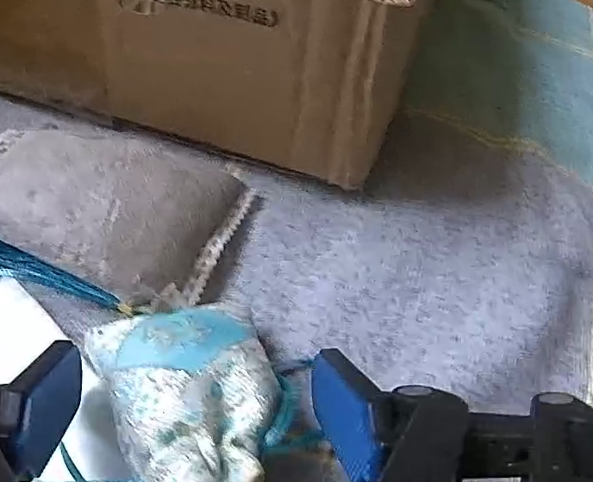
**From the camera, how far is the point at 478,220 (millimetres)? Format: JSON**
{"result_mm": 229}

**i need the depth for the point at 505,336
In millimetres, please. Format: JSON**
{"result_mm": 196}

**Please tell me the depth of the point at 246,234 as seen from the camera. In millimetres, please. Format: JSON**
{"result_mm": 216}

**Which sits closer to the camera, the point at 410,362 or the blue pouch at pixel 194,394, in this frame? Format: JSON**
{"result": "blue pouch at pixel 194,394"}

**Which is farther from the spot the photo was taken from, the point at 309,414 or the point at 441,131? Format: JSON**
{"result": "point at 441,131"}

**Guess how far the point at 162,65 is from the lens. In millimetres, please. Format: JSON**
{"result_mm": 207}

